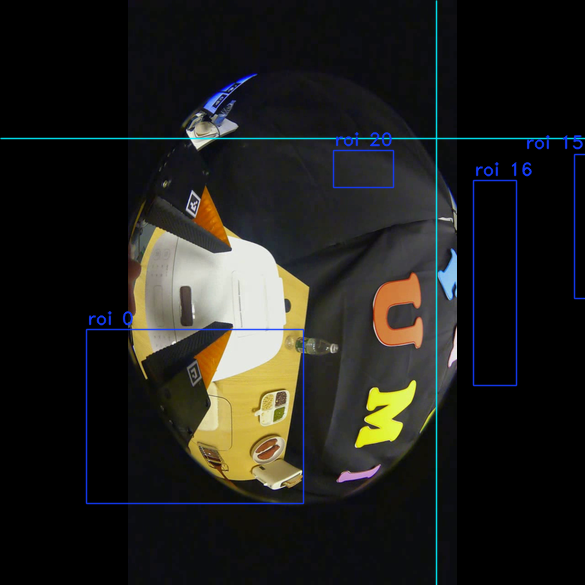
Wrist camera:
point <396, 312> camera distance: 428 mm.
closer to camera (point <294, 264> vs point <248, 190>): Point <248, 190>.
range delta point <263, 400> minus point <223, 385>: 74 mm.
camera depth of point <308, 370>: 588 mm.
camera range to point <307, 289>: 636 mm.
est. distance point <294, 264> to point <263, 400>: 717 mm.
